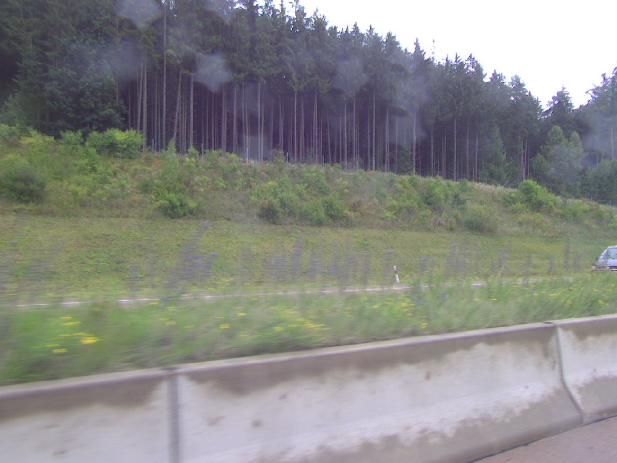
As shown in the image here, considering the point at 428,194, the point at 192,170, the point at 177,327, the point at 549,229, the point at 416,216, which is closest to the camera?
the point at 177,327

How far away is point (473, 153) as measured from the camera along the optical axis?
266 feet

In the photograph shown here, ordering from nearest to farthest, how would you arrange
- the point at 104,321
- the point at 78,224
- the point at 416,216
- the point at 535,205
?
the point at 104,321 → the point at 78,224 → the point at 416,216 → the point at 535,205

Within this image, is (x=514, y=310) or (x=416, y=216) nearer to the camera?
(x=514, y=310)

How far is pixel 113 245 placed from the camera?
2616 cm

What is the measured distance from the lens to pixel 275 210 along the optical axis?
122ft

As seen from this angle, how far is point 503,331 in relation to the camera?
3.94 metres

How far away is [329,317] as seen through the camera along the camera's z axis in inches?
134

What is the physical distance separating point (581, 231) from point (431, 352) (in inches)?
2613

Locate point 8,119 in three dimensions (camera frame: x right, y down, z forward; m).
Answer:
(-27.09, -9.69, 40.89)

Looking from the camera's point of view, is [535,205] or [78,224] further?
[535,205]

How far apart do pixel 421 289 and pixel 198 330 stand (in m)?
3.56

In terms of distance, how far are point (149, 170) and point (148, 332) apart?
37.8 m

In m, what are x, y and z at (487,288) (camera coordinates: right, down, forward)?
(2.17, 0.67, 5.78)

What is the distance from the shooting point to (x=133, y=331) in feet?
9.02

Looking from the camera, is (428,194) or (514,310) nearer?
(514,310)

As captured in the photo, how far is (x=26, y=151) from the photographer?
105 feet

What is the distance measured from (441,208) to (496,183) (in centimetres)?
2640

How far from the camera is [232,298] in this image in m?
4.49

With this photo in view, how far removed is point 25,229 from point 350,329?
27.1 meters

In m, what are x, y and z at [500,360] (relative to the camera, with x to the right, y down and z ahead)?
(1.54, 1.00, 3.83)

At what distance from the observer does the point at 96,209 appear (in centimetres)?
2978

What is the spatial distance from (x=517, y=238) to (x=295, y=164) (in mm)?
24950
